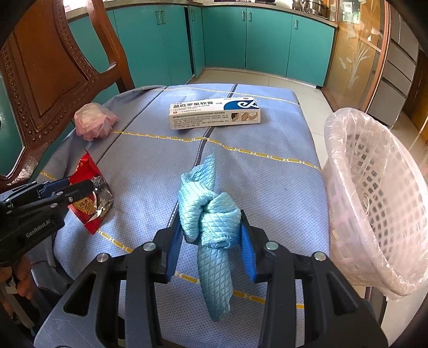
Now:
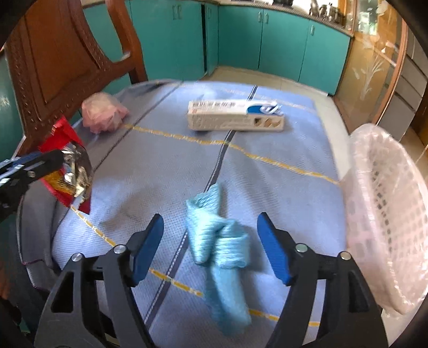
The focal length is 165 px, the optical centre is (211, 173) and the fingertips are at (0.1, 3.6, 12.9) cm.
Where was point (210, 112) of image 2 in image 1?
[189, 112]
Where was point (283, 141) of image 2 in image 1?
[261, 132]
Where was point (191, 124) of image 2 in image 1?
[173, 124]
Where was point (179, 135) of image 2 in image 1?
[163, 135]
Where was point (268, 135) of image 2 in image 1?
[246, 128]
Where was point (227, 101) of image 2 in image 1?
[206, 101]
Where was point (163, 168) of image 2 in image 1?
[150, 165]
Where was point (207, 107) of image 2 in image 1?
[187, 108]
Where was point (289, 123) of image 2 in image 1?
[267, 115]
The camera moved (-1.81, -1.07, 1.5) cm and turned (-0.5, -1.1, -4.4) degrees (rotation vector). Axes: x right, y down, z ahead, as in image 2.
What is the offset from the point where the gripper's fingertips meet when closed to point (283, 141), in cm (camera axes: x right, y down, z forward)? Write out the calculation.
Same point in image 1: (261, 132)
Lens distortion: too large to triangulate
Estimated depth ≈ 20.2 cm
Right of the camera ≈ 9.6 cm
Down from the camera ≈ -4.3 cm
From the fingertips = (right, down, depth) - fingertips = (9.6, -4.3, 20.2) - (0.1, 3.6, 12.9) = (9.5, -7.9, 7.3) cm
Would closing now pinch that exact spot? no
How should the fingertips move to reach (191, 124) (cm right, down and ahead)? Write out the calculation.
Same point in image 1: (173, 124)
Lens distortion: too large to triangulate
Estimated depth ≈ 20.4 cm
Right of the camera ≈ -2.6 cm
Down from the camera ≈ -6.3 cm
From the fingertips = (right, down, depth) - fingertips = (-2.6, -6.3, 20.4) - (0.1, 3.6, 12.9) = (-2.7, -9.9, 7.5) cm
Would closing now pinch that exact spot? no
